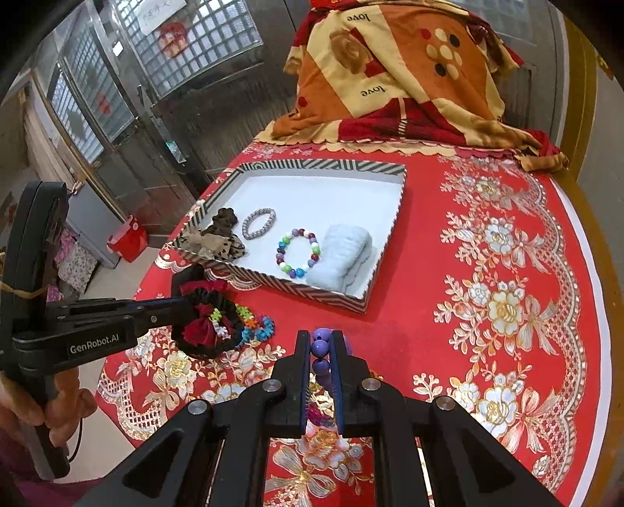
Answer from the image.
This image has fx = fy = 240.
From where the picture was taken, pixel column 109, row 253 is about 76.8 in away.
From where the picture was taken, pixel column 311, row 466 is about 6.7 in away.
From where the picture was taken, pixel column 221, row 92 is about 27.0 in away.
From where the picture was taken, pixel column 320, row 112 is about 18.9 in away.
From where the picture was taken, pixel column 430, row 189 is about 12.7 in away.
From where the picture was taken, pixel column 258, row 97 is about 27.2 in away.
